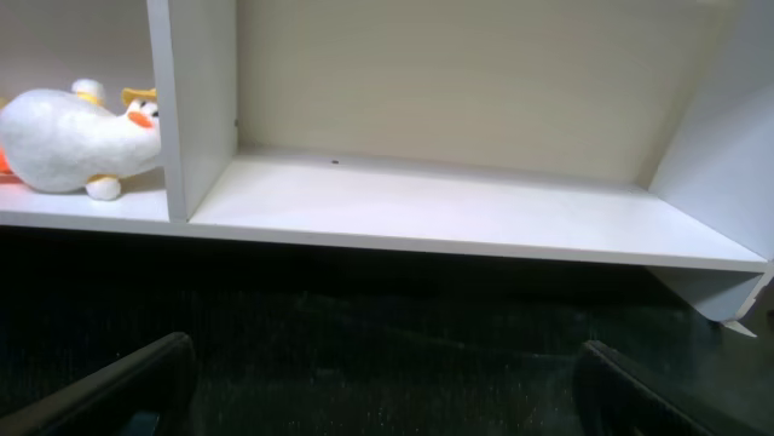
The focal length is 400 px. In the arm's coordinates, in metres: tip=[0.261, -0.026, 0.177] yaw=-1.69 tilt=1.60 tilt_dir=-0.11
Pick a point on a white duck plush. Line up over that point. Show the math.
White duck plush: pixel (76, 147)
Where the gripper would land: below the picture
Gap right in the picture ≈ -0.228 m
Gap up in the picture ≈ 0.201 m
Picture right, in the arm's axes = (cos(yaw), sin(yaw)) = (cos(-1.69), sin(-1.69)) = (-0.119, -0.993)
Picture up, in the arm's axes = (-sin(yaw), cos(yaw)) = (0.993, -0.119)
Move = gap right × picture right + gap up × picture up = -0.228 × (-0.119, -0.993) + 0.201 × (0.993, -0.119) = (0.227, 0.202) m
New position = tip + move = (0.261, -0.026) + (0.227, 0.202) = (0.488, 0.176) m
Length of the move = √(0.227² + 0.202²) = 0.304 m
Lined up to begin with (within 0.02 m)? 0.304 ≥ 0.02, so no
